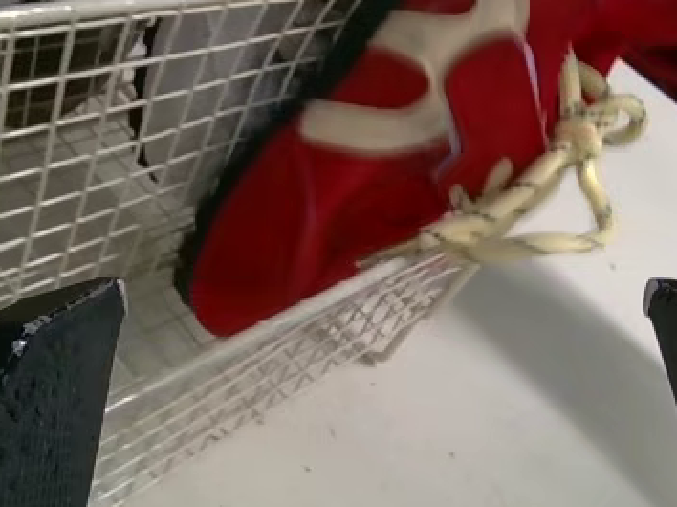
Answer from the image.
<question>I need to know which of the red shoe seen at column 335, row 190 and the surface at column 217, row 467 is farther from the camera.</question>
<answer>Probably the surface at column 217, row 467.</answer>
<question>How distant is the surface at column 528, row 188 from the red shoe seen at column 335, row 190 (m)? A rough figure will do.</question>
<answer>Straight line: 0.05 m.</answer>
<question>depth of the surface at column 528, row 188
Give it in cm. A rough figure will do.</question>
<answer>Depth: 19 cm.</answer>
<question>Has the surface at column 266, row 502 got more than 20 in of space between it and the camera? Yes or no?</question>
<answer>no</answer>
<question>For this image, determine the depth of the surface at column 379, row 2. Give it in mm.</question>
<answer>I'd say 197 mm.</answer>
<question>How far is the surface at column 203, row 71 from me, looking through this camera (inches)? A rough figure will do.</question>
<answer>8 in, roughly.</answer>
